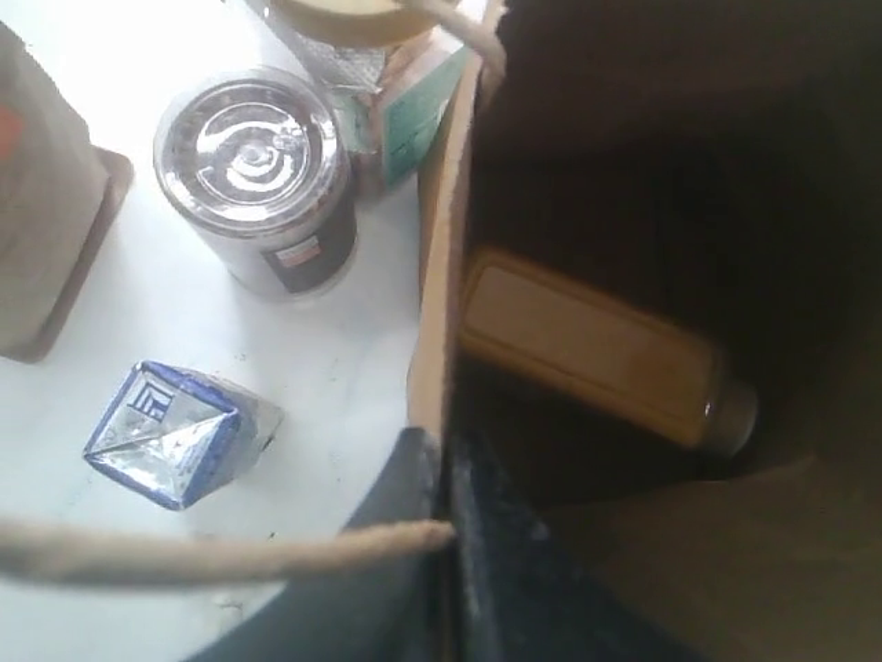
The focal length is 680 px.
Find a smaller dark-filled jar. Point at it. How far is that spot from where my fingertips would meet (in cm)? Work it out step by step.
Where the fingertips would meet: at (436, 482), depth ≈ 12.0 cm
Smaller dark-filled jar: at (250, 155), depth ≈ 27.1 cm
Forward = object depth - fingertip depth = 27.1 - 12.0 = 15.1 cm
Right of the fingertips ≈ -7.5 cm
Down from the fingertips ≈ -9.0 cm
Distance = √(forward² + right² + down²) = √(15.1² + (-7.5)² + (-9.0)²) = 19.1 cm
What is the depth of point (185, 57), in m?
0.403
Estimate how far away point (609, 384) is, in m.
0.300
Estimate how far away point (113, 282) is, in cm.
37.1
